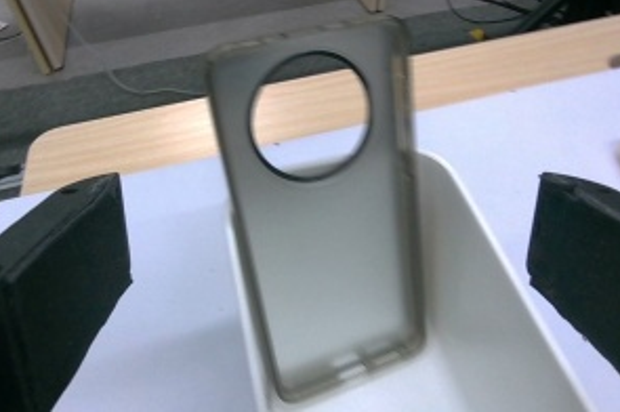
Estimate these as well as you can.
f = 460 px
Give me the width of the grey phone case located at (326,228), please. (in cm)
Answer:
It measures about 8.0cm.
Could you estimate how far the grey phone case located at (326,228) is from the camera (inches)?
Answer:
That's 7.7in.
